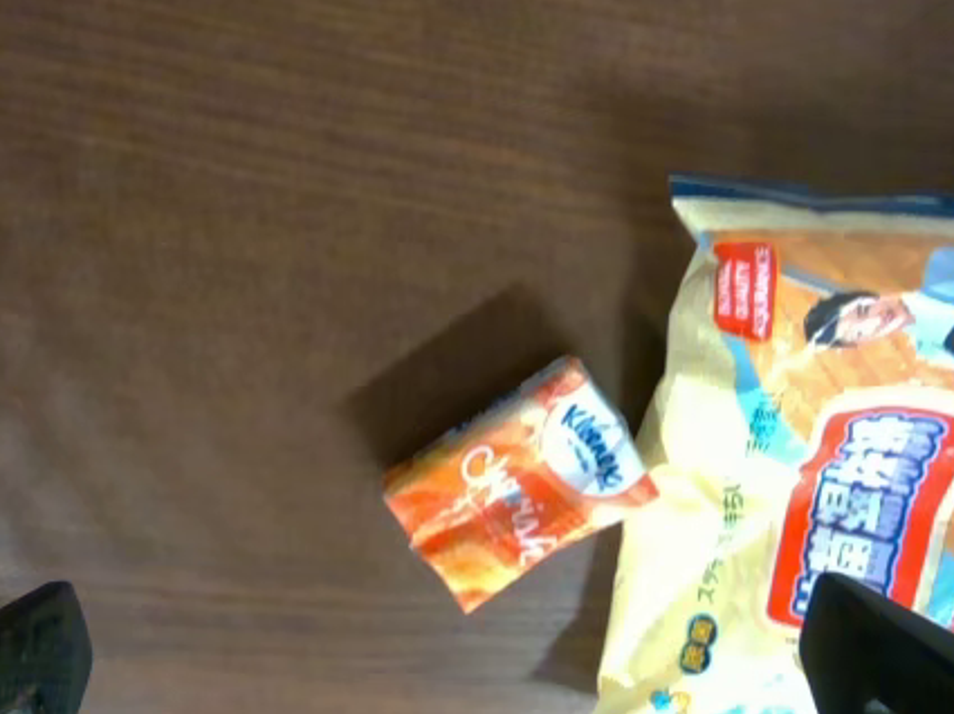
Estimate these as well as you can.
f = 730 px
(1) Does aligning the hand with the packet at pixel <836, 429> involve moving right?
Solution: Yes
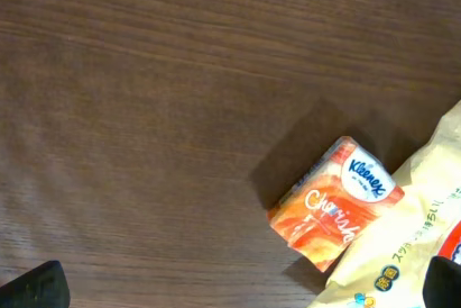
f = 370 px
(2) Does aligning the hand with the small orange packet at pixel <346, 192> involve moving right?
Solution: Yes
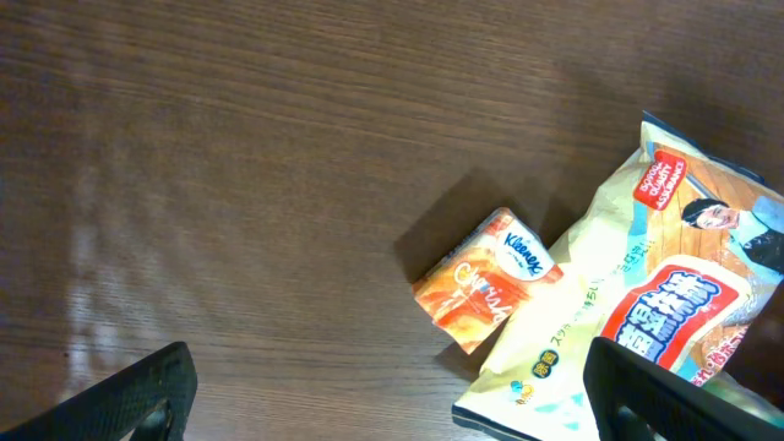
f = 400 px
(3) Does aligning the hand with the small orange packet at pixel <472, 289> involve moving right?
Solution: Yes
